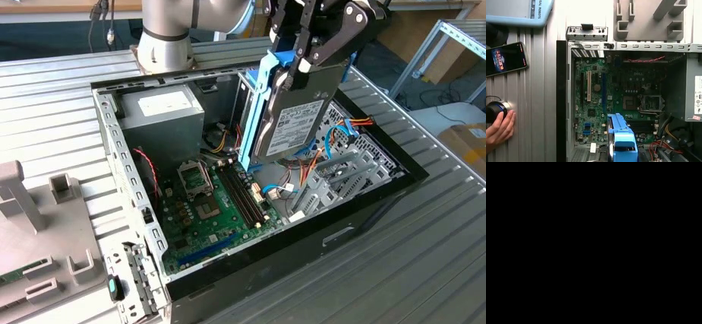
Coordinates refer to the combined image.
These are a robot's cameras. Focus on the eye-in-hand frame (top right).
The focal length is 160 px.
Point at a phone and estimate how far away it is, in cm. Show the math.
Position in the image: (502, 58)
Opposite edges: (499, 47), (505, 72)
Size in the image = √((505 − 499)² + (72 − 47)²) = 26 px
Physical size ≈ 7.4 cm
Depth = focal length × physical size / size in the image = 160 × 7.4 / 26 = 45.5 cm
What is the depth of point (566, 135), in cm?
30.7
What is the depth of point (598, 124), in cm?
46.2
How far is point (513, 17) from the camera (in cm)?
43.3
